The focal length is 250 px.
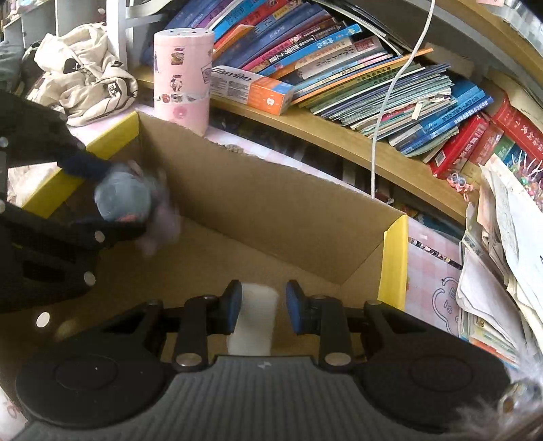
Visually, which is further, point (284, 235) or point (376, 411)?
point (284, 235)

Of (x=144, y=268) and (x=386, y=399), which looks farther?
(x=144, y=268)

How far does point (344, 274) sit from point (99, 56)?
55.0cm

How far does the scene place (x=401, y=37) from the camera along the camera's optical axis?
10.92 inches

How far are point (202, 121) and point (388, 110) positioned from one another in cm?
29.2

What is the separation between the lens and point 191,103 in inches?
12.34

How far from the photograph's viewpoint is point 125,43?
342 mm

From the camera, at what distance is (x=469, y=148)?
0.992ft

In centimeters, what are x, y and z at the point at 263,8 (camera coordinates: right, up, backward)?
(0.3, 35.0, -29.6)

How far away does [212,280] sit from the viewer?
0.237 m

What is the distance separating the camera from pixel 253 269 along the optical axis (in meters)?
0.251

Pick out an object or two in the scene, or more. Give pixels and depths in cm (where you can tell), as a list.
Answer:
- white cable [379, 117]
- toothpaste carton [251, 88]: 35.6 cm

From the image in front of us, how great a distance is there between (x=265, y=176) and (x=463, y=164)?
38.5cm

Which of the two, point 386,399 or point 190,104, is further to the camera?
point 190,104

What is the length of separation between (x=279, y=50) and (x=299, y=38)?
1.66 inches

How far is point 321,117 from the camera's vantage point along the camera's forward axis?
39.4 centimetres

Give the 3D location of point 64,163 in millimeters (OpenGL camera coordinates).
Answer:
(-124, 39, -120)

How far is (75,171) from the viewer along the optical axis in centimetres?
13.3
